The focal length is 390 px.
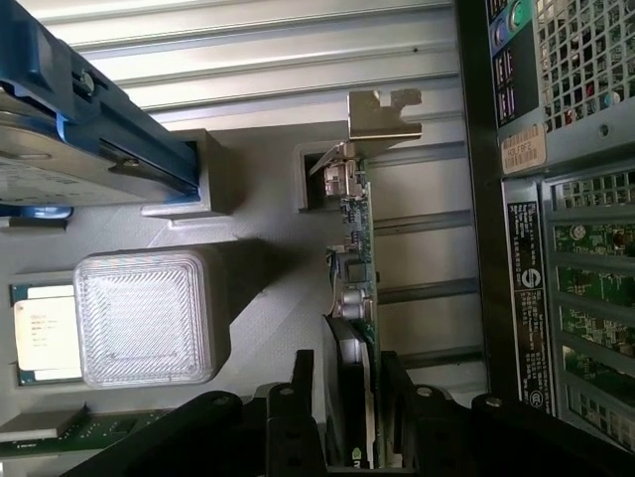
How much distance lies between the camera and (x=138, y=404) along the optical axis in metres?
0.217

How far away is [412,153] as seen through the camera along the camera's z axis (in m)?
0.223

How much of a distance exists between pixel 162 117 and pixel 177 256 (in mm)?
173

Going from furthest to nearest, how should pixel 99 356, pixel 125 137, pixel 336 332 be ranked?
pixel 336 332, pixel 125 137, pixel 99 356

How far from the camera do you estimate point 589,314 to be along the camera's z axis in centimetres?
20.2

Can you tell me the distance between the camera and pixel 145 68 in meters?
0.222

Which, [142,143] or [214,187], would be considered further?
[214,187]

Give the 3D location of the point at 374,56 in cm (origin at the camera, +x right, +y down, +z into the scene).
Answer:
(3.3, -10.6, 22.1)

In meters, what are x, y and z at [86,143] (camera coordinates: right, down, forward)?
(-0.057, -0.025, 0.096)

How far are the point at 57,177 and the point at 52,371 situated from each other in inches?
4.83

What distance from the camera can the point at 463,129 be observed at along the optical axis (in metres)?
0.211

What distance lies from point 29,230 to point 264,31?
17.3 centimetres

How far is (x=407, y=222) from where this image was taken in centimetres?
22.4

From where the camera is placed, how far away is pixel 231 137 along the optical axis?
0.219 meters

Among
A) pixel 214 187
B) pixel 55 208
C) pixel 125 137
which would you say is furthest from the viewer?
pixel 55 208

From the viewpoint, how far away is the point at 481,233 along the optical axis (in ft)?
0.676

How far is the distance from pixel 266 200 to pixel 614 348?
20.2 centimetres

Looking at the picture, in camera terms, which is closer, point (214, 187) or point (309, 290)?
point (214, 187)

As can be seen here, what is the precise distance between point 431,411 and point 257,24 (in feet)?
0.711

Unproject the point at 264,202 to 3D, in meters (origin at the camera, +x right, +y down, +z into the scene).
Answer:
(-0.029, -0.023, 0.218)

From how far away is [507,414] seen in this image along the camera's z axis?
9.4 centimetres

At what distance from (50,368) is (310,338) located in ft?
0.449

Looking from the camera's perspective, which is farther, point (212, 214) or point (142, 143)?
point (212, 214)
